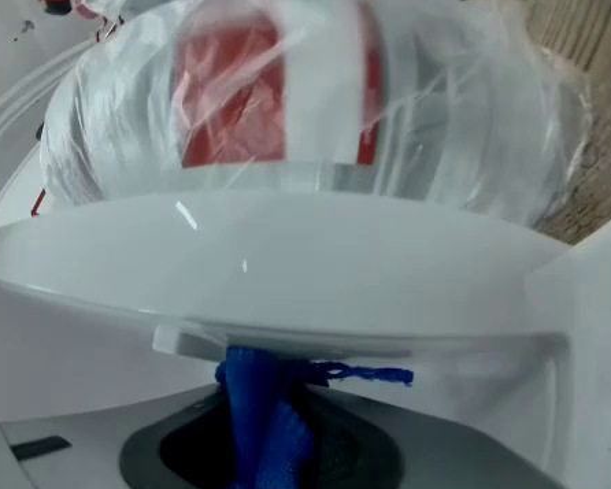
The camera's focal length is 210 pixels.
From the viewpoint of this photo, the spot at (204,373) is 16 centimetres away.
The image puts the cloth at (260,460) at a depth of 6 centimetres.
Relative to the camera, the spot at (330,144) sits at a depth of 10 centimetres.
